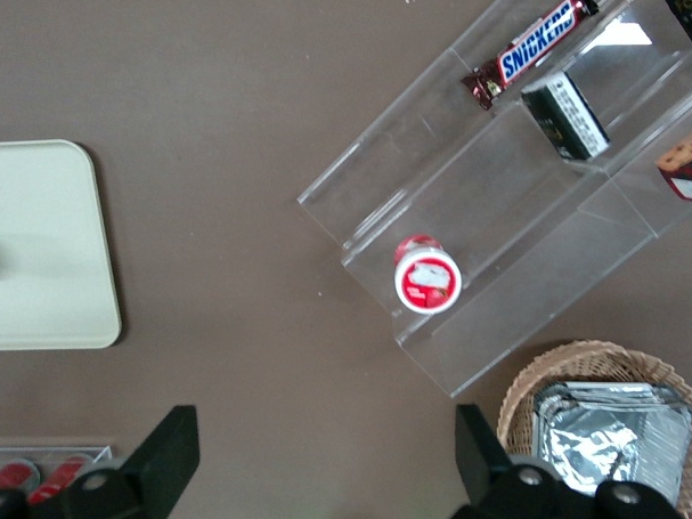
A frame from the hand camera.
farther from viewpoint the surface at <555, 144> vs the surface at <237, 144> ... The surface at <237, 144>
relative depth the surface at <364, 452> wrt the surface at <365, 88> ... 4.5 inches
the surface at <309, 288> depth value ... 21.8 inches
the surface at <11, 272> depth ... 22.6 inches
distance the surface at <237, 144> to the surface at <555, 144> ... 13.5 inches
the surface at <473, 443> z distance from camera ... 4.5 inches
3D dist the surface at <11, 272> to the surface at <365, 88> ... 20.0 inches
